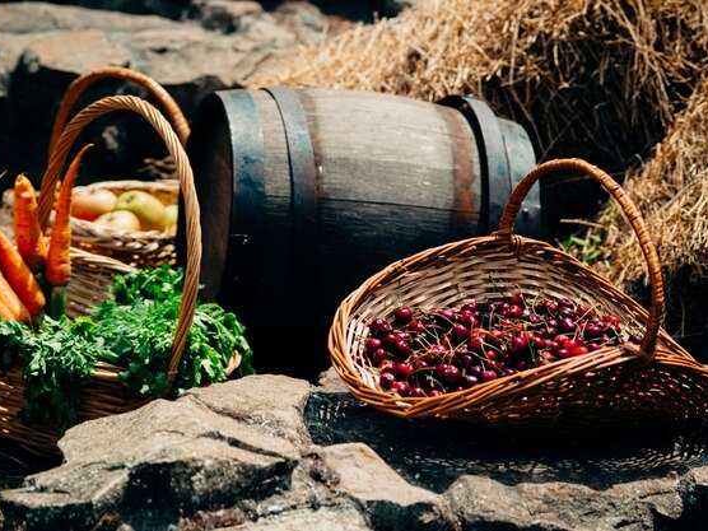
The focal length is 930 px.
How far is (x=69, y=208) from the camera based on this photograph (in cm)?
354

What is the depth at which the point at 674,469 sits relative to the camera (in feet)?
8.76

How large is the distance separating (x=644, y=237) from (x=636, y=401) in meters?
0.47

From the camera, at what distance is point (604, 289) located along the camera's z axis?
3161 mm

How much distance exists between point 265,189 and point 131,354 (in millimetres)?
796

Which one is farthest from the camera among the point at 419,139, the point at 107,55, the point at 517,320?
the point at 107,55

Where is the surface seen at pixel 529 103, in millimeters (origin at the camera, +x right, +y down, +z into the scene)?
(862, -796, 4578)

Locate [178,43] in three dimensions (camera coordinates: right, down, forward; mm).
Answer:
(-1108, -1402, 5866)

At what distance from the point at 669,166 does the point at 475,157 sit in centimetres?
121

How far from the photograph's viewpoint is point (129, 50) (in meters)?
5.78

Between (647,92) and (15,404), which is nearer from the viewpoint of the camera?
(15,404)

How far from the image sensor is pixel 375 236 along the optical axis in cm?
349

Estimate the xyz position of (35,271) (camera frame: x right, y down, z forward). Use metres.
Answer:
(-1.22, 0.02, 3.54)

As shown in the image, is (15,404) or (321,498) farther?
(15,404)

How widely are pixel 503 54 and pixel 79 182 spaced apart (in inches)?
106

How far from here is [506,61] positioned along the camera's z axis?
460cm

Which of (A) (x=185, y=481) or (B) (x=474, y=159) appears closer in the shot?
(A) (x=185, y=481)

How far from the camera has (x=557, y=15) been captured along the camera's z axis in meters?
4.59

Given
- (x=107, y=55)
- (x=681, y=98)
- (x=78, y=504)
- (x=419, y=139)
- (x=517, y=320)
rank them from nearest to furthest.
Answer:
(x=78, y=504) < (x=517, y=320) < (x=419, y=139) < (x=681, y=98) < (x=107, y=55)

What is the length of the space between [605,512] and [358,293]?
993mm

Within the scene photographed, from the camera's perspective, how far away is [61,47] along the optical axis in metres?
5.73

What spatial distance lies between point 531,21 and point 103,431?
310 centimetres

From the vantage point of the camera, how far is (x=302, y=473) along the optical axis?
2.40 meters
